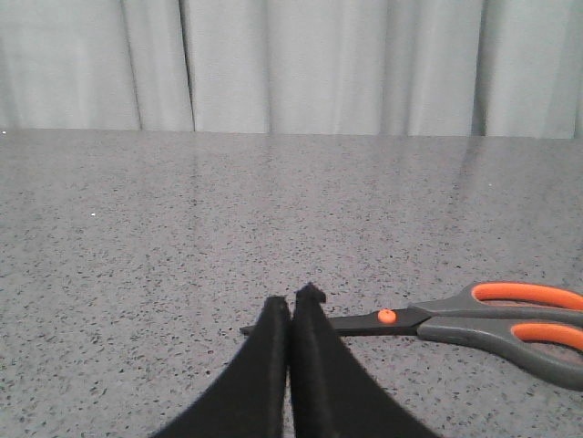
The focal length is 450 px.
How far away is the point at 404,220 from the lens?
38.3 centimetres

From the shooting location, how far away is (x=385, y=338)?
24.6cm

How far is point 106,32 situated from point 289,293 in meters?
0.424

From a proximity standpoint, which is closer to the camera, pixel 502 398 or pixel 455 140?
pixel 502 398

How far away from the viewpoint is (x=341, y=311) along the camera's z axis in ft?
0.873

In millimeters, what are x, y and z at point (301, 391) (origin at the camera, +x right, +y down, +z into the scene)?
(2, 37, 88)

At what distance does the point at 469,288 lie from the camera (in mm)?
277

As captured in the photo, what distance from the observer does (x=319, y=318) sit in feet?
0.326

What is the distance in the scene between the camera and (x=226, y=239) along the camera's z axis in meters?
0.341

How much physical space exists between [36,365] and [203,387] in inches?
3.29

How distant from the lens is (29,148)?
53.1 cm

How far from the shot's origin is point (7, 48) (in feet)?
1.795

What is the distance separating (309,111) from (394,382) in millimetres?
455

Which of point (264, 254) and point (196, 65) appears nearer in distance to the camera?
point (264, 254)

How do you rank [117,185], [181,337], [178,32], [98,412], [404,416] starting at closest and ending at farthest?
[404,416] → [98,412] → [181,337] → [117,185] → [178,32]

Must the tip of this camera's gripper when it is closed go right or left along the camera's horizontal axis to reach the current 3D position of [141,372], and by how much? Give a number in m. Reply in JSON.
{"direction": "left", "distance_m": 0.072}

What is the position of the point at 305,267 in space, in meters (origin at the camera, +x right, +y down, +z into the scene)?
(0.009, 0.046, 0.308)

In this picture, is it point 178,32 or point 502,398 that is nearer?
point 502,398

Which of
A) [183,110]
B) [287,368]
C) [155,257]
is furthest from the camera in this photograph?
[183,110]

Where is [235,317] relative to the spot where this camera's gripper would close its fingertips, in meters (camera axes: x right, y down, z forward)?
(-0.032, 0.033, 0.141)

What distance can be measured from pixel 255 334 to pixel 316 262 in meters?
0.226

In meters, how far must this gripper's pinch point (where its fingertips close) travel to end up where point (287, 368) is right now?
0.025

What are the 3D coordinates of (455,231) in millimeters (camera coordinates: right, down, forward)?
(132, 25, 366)

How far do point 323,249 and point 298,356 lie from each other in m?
0.239

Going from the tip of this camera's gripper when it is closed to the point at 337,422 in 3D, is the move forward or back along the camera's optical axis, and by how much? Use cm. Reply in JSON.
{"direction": "back", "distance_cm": 5.2}

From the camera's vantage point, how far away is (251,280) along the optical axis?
0.291 m

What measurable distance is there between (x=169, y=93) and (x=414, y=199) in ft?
1.118
